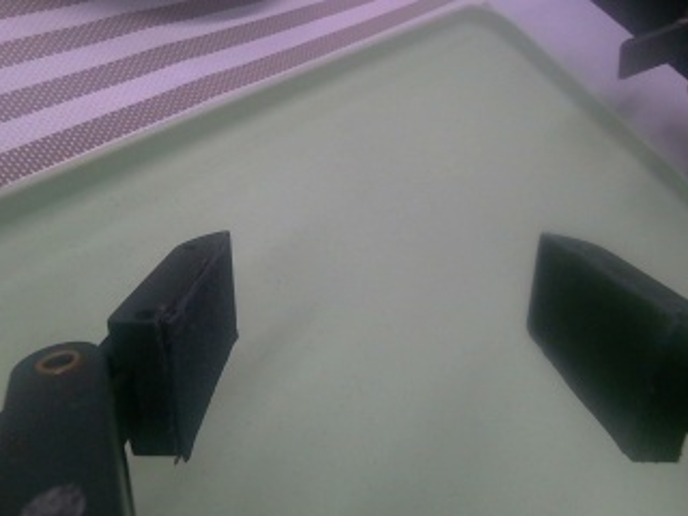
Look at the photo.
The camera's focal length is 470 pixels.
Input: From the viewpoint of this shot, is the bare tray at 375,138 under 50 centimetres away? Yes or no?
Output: Yes.
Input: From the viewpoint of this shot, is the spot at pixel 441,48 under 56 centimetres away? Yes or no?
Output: Yes.
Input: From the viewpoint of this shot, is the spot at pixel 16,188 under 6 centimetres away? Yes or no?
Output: No.
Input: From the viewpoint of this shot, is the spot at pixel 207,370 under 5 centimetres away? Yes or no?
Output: No.
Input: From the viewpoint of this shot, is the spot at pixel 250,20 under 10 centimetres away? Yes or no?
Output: No.
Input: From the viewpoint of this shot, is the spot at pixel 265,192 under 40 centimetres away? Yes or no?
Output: Yes.
